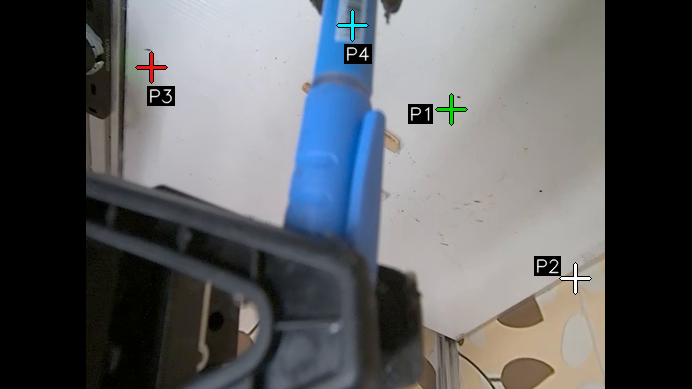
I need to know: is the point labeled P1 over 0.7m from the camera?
No
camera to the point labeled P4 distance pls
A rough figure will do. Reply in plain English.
Maybe 0.06m.
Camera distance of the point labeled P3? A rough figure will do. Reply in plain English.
0.41m.
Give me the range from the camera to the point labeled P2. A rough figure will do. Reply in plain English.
Roughly 0.55m.
